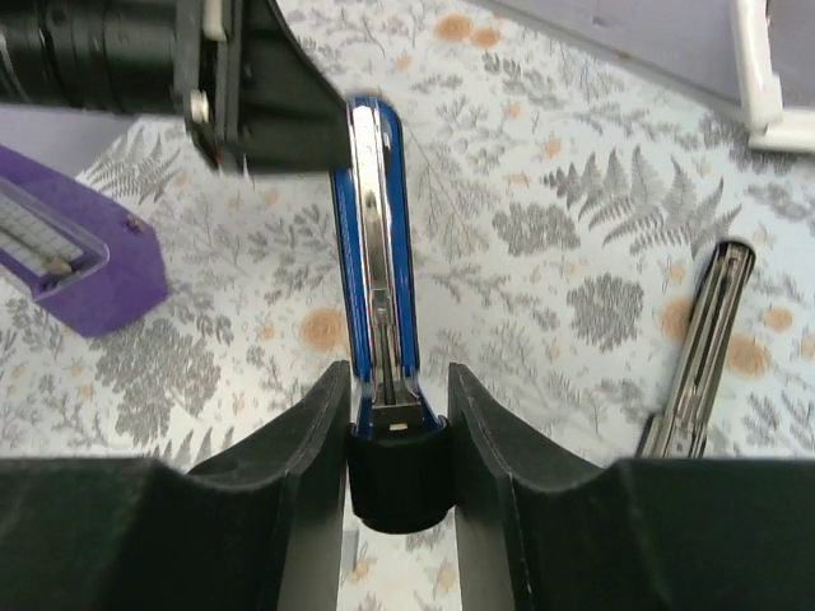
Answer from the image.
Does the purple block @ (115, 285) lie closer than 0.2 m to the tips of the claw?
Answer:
no
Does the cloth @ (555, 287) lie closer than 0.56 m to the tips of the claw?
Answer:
yes
